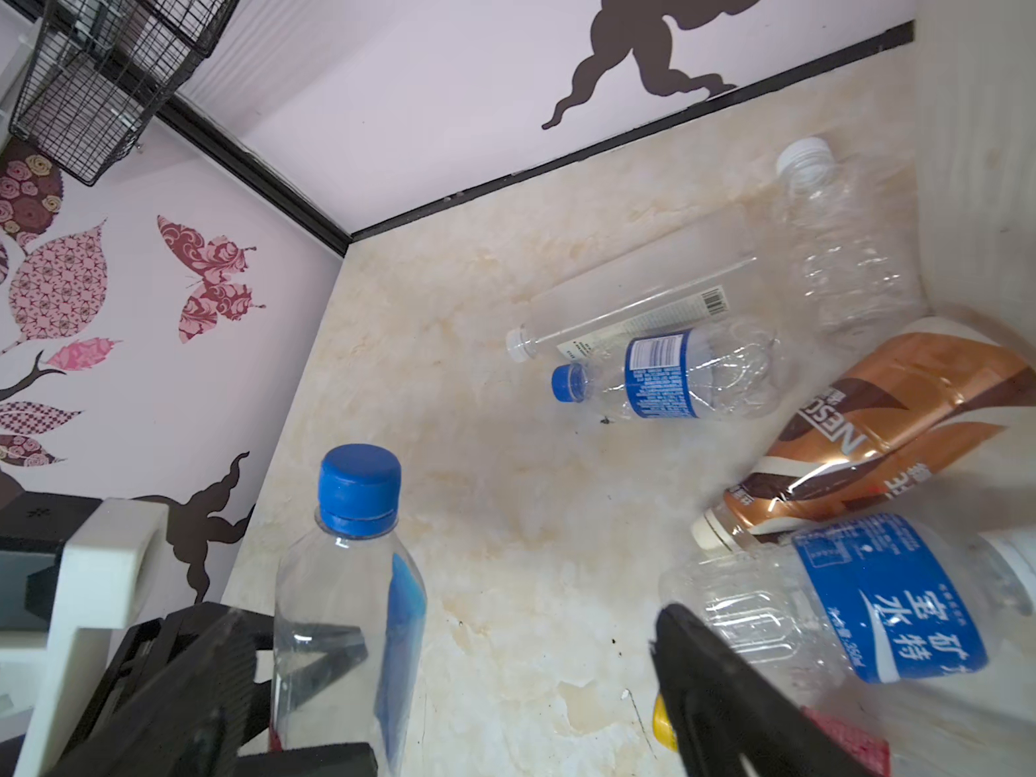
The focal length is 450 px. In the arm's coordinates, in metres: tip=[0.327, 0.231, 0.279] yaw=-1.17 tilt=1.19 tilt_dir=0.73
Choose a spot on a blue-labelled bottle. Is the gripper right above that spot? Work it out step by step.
Blue-labelled bottle: pixel (349, 581)
Spot straight below the gripper: (729, 674)
Offset right in the picture: about -0.065 m
Offset up in the picture: about 0.022 m
Picture right, in the arm's axes = (cos(yaw), sin(yaw)) = (cos(-1.17), sin(-1.17)) = (0.390, -0.921)
Picture up, in the arm's axes = (-sin(yaw), cos(yaw)) = (0.921, 0.390)
Move = offset right * picture right + offset up * picture up = -0.065 * (0.390, -0.921) + 0.022 * (0.921, 0.390) = (-0.005, 0.068) m
New position = tip + move = (0.327, 0.231) + (-0.005, 0.068) = (0.322, 0.299) m
Distance to move = sqrt((-0.005)^2 + 0.068^2) = 0.068 m
Lined up (within 0.02 m)? 0.068 >= 0.02, so no
